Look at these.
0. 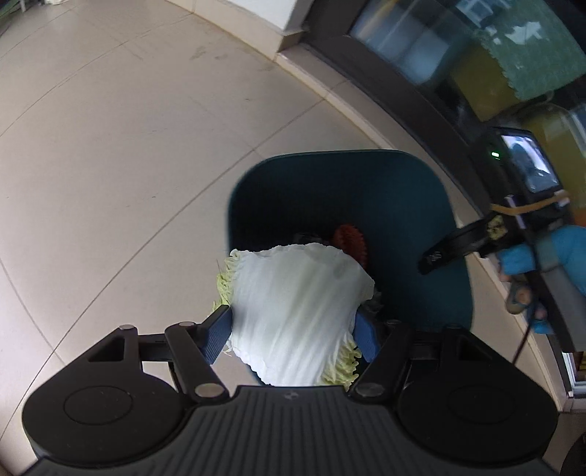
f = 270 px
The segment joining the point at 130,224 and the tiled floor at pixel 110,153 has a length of 166 mm.
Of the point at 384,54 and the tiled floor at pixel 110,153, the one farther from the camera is the point at 384,54.
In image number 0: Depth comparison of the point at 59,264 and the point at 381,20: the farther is the point at 381,20.
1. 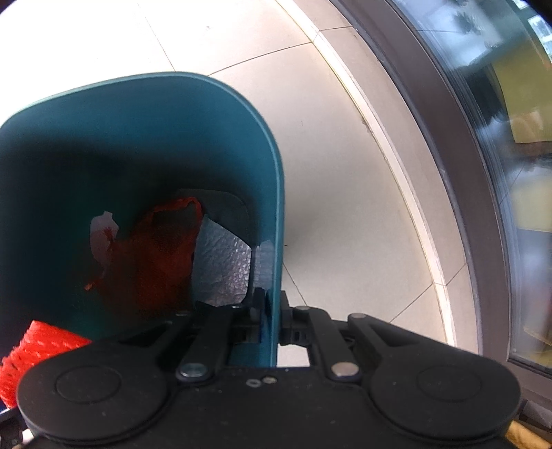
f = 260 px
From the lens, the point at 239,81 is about 355 mm away.
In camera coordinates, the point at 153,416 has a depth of 41 mm.
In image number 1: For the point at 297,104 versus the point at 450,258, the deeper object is the point at 450,258.
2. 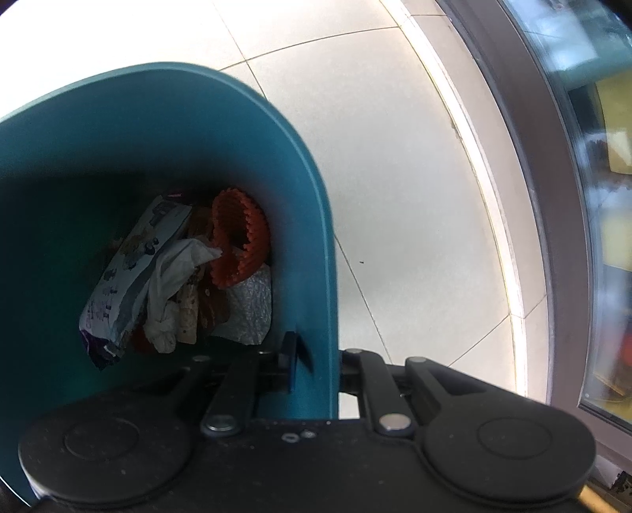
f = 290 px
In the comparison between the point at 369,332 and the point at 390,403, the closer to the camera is the point at 390,403.
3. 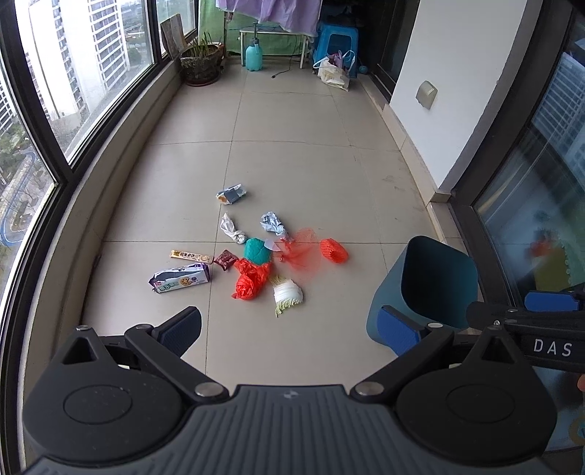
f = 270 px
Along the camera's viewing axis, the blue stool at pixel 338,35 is 1549 mm out.
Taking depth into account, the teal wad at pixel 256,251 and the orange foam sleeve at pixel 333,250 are 238 mm apart.
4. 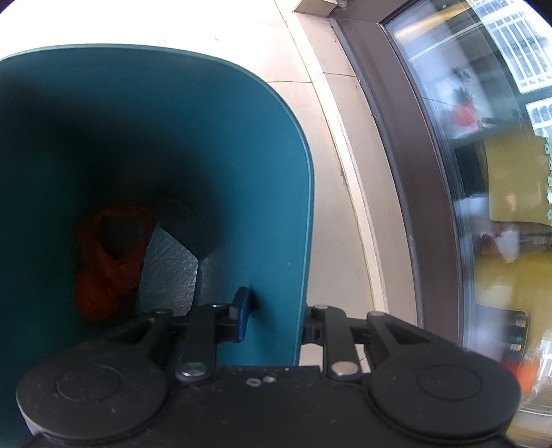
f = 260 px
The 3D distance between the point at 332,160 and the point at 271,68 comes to 205 mm.
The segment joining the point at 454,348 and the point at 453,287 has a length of 465 mm.
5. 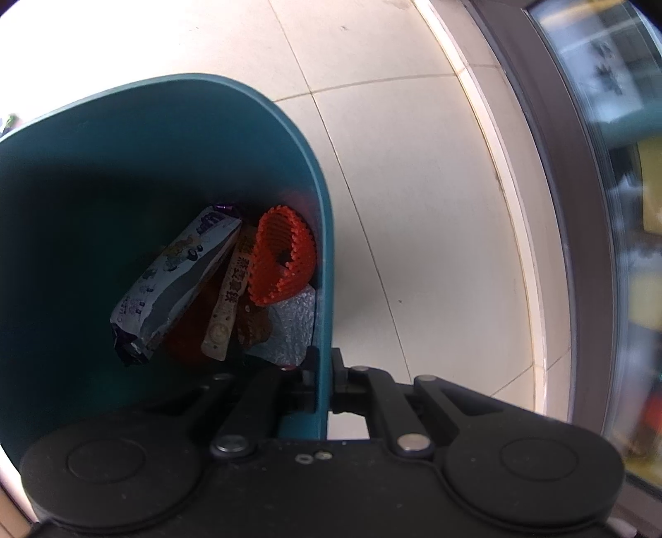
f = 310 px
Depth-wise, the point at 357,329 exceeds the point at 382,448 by 296 mm.
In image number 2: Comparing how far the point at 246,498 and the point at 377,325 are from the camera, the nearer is the point at 246,498.
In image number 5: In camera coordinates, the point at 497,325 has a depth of 414 mm.
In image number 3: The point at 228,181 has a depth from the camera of 1079 mm.
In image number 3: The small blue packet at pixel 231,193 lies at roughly 989 mm from the camera.
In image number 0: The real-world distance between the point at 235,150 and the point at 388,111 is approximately 441 mm.
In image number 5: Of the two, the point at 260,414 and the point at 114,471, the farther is the point at 260,414.
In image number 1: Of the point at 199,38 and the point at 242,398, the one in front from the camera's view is the point at 242,398.
